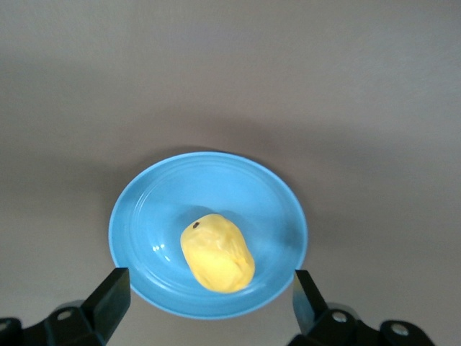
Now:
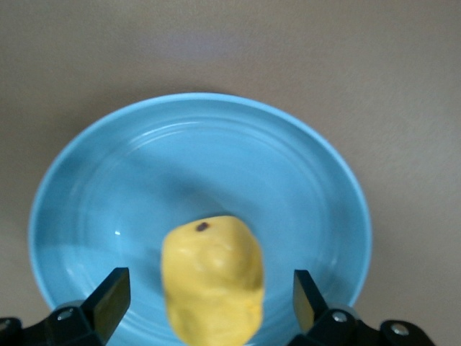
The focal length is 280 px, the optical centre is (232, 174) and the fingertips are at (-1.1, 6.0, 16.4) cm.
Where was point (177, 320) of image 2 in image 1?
[200, 277]
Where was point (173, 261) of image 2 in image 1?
[186, 248]
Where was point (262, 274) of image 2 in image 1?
[242, 245]
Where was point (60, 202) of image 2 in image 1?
[120, 234]
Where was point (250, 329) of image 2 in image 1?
[241, 273]
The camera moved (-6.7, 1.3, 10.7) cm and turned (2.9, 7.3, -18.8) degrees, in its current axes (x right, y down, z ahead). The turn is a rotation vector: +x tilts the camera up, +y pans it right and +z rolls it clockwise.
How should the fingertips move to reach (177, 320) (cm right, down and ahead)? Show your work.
In image 1: (200, 277)
Lens distortion: small
With the camera's turn undone = (200, 277) rotated by (-2.9, -7.3, 18.8) degrees = (127, 274)
Disparity in x = 127 - 177 = -50 px
Pixels from centre = 127 - 232 = -105 px
Depth = (focal length * move right - pixels from centre * move ahead) / disparity = (280 * (-6.7) - (-105) * 10.7) / (-50) = (-1876 - (-1123.5)) / (-50) = -752.5 / (-50) = 15.1 cm
Right of the camera = (x - centre x) * depth / focal length = (177 - 232) * 15.1 / 280 = -3.0 cm
Down from the camera = (y - centre y) * depth / focal length = (320 - 174) * 15.1 / 280 = 7.9 cm
Offset = (right, down, depth) - fingertips = (-3.0, 7.9, 15.1) - (-1.1, 6.0, 16.4) = (-1.9, 1.9, -1.3) cm
Between the fingers? no
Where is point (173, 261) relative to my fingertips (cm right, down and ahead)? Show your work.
In image 1: (186, 248)
Lens distortion: small
With the camera's turn undone = (186, 248) rotated by (-2.9, -7.3, 18.8) degrees = (123, 240)
Disparity in x = 123 - 173 = -50 px
Pixels from centre = 123 - 232 = -109 px
Depth = (focal length * move right - pixels from centre * move ahead) / disparity = (280 * (-6.7) - (-109) * 10.7) / (-50) = (-1876 - (-1166.3)) / (-50) = -709.7 / (-50) = 14.2 cm
Right of the camera = (x - centre x) * depth / focal length = (173 - 232) * 14.2 / 280 = -3.0 cm
Down from the camera = (y - centre y) * depth / focal length = (261 - 174) * 14.2 / 280 = 4.4 cm
Offset = (right, down, depth) - fingertips = (-3.0, 4.4, 14.2) - (-1.1, 6.0, 16.4) = (-1.9, -1.6, -2.2) cm
Between the fingers? maybe
